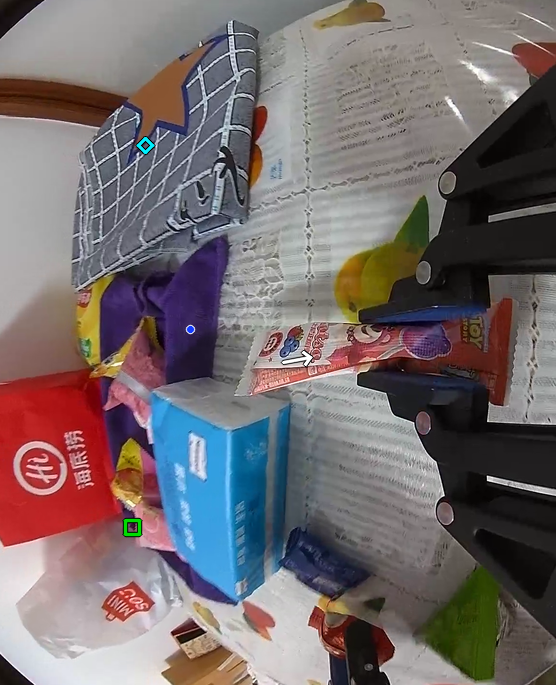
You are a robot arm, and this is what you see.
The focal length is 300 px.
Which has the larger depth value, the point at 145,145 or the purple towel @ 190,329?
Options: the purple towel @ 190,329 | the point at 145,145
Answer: the point at 145,145
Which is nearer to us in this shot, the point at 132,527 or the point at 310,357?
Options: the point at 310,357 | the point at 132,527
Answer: the point at 310,357
